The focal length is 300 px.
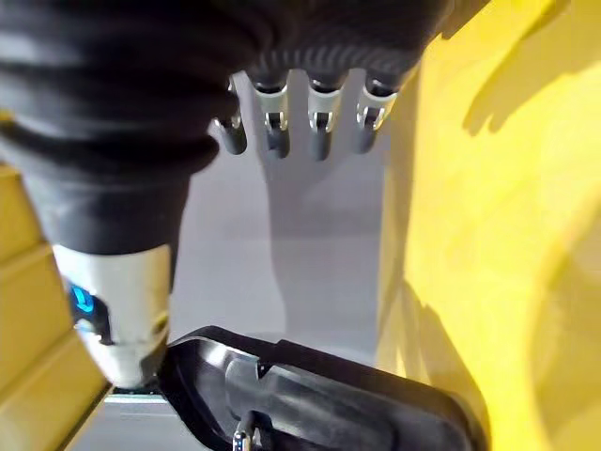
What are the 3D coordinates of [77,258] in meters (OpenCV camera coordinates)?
(-0.047, 0.004, 0.067)

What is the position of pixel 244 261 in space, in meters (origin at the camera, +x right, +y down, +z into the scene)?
(-0.106, 0.055, 0.746)

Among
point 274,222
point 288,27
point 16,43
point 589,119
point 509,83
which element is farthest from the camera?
point 274,222

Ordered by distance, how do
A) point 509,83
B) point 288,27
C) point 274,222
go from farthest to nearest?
point 274,222 > point 509,83 > point 288,27

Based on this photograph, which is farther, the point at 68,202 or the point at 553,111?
the point at 553,111

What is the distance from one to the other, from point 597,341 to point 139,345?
0.165 meters

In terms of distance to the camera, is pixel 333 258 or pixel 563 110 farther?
pixel 333 258

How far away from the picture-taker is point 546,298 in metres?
0.139

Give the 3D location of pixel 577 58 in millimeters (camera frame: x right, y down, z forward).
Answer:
(115, -72, 115)

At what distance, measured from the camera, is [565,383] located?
0.125m

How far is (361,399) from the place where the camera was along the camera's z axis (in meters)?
0.209

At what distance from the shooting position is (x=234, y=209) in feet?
2.253

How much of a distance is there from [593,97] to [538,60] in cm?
4.1

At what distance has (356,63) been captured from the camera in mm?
93

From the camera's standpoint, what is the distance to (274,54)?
0.082 metres

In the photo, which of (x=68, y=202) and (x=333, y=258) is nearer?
(x=68, y=202)

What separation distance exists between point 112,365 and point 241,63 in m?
0.097

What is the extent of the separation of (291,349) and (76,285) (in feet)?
0.673

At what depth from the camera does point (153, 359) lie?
0.102 m

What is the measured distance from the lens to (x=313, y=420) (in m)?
0.252

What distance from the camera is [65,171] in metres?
0.055

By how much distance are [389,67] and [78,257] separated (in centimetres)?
10.5
